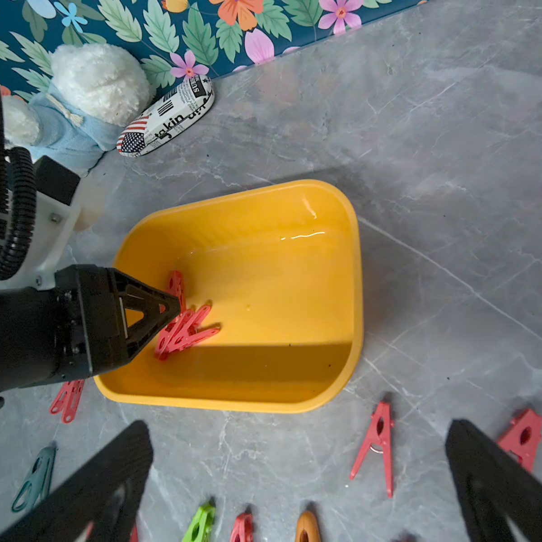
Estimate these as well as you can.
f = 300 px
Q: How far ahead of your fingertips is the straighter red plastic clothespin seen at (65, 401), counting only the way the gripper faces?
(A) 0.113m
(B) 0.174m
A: B
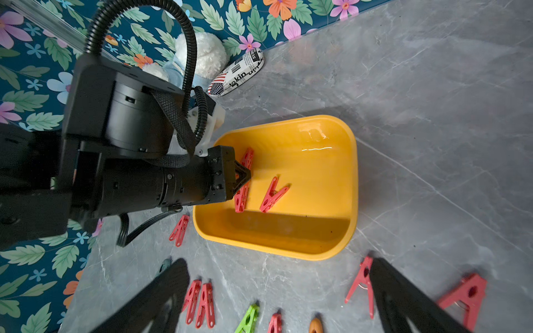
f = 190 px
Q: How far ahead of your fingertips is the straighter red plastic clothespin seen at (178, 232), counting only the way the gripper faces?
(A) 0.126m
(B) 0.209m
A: B
